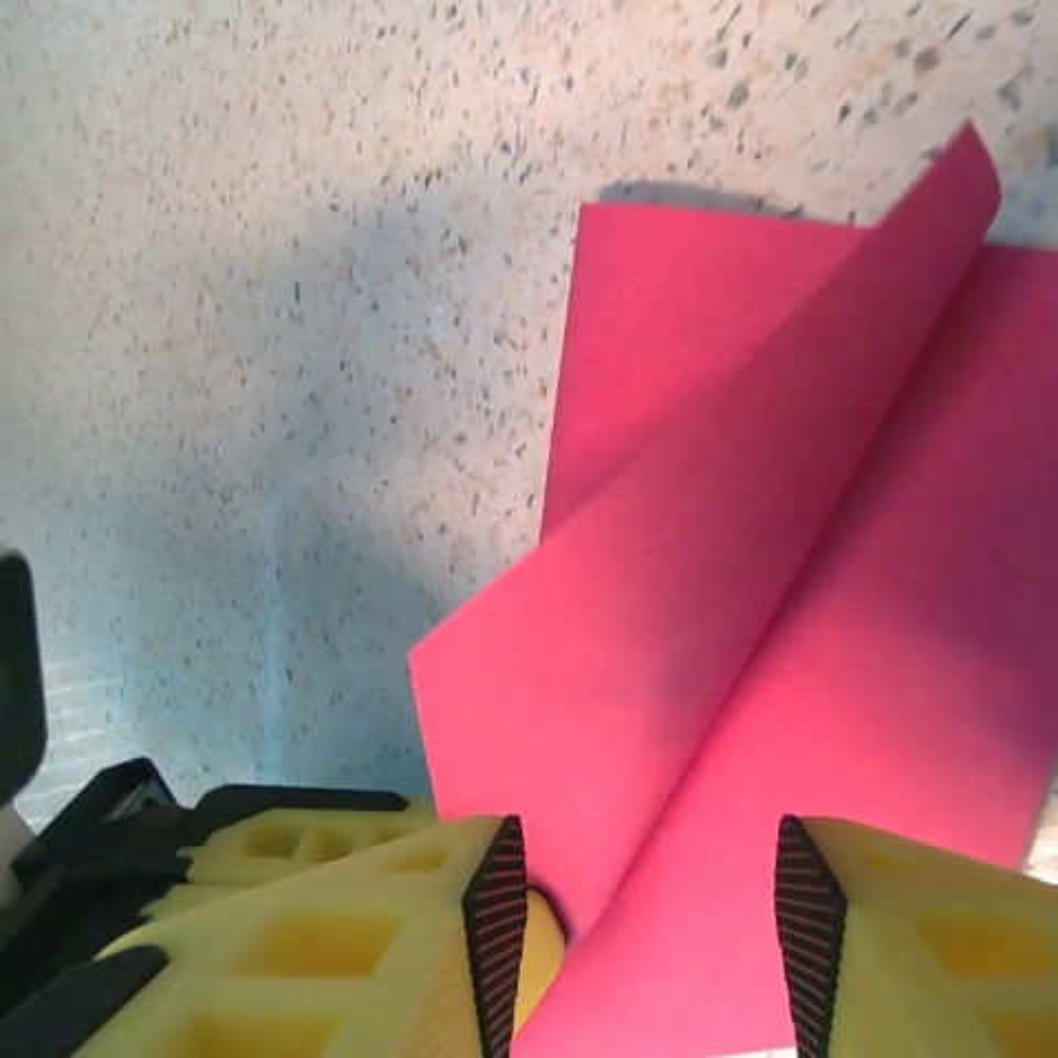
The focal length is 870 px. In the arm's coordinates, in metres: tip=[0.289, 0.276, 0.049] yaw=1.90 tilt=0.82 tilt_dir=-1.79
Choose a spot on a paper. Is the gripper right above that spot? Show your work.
Paper: pixel (851, 457)
Spot straight below the gripper: (837, 767)
Gap right in the picture: about 0.006 m
Gap up in the picture: about 0.043 m
Picture right, in the arm's axes = (cos(yaw), sin(yaw)) = (cos(1.90), sin(1.90)) = (-0.323, 0.946)
Picture up, in the arm's axes = (-sin(yaw), cos(yaw)) = (-0.946, -0.323)
Move = gap right * picture right + gap up * picture up = 0.006 * (-0.323, 0.946) + 0.043 * (-0.946, -0.323) = (-0.043, -0.008) m
Goal = tip + move = (0.289, 0.276) + (-0.043, -0.008) = (0.246, 0.268) m
Distance to move = sqrt((-0.043)^2 + (-0.008)^2) = 0.044 m
Lined up (within 0.02 m)? 0.044 >= 0.02, so no
